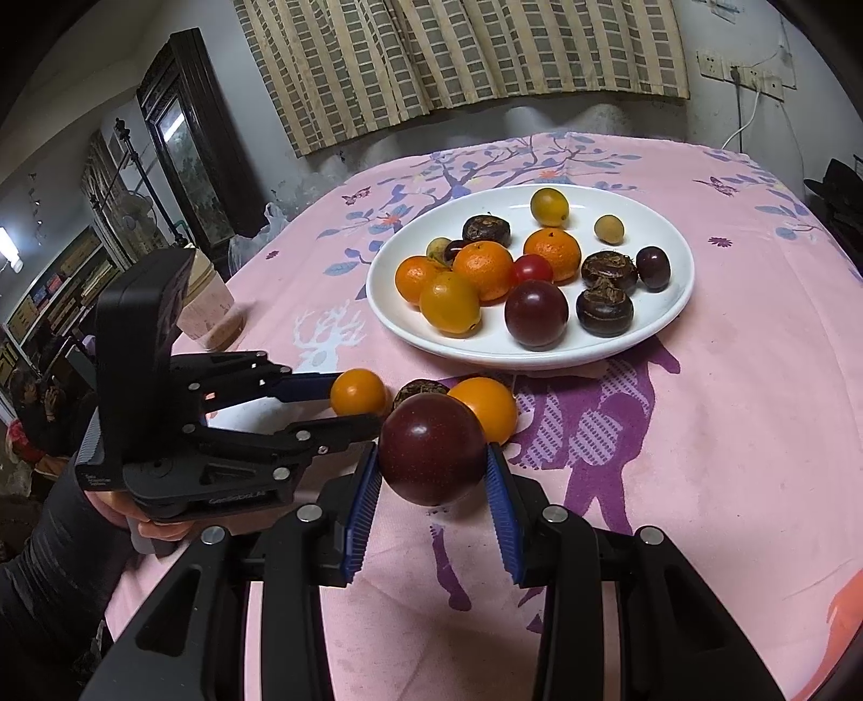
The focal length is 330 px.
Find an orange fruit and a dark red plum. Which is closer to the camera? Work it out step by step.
Orange fruit: pixel (357, 392), depth ≈ 18.8 cm
Dark red plum: pixel (432, 448), depth ≈ 10.3 cm
Compare the depths: 10.3 < 18.8
Closer: dark red plum
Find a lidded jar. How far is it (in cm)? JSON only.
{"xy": [208, 307], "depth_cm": 30.5}
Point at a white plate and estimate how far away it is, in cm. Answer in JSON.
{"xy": [669, 318], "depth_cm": 14.4}
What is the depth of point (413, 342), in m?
0.19
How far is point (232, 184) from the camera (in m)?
1.18
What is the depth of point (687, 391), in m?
0.15
